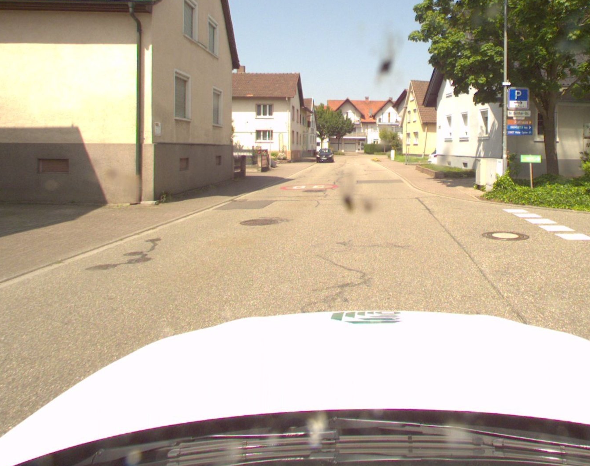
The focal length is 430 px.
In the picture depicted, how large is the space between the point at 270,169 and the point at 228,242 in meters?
22.2

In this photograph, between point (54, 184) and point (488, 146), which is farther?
point (488, 146)

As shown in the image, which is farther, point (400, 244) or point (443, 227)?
point (443, 227)

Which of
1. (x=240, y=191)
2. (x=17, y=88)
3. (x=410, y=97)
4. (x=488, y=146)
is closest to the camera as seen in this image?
(x=17, y=88)

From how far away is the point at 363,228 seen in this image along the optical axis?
8.16 meters

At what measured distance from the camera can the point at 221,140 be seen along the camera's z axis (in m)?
18.3

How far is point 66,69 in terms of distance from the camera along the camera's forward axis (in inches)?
470

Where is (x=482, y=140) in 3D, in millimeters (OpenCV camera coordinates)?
(9672, -4536, 20452)

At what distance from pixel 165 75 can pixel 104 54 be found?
1614 mm

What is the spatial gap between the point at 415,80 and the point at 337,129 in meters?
21.8

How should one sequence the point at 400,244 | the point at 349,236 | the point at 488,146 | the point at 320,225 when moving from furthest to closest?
the point at 488,146, the point at 320,225, the point at 349,236, the point at 400,244

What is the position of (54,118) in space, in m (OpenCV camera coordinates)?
(-6.35, -3.12, 12.26)

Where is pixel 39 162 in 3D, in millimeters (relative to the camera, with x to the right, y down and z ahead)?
(-6741, -1960, 12542)

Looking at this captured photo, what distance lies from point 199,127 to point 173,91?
8.38 feet

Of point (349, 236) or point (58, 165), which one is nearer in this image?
point (349, 236)

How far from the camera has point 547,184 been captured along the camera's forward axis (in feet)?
41.3

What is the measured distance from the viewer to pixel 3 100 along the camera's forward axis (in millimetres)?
12251

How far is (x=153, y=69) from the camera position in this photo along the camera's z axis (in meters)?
11.8

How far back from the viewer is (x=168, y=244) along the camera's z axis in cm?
774

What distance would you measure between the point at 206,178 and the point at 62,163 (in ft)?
16.5

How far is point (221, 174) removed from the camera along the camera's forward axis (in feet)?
60.7

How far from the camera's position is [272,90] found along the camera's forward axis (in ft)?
134

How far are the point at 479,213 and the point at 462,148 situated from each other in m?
15.2
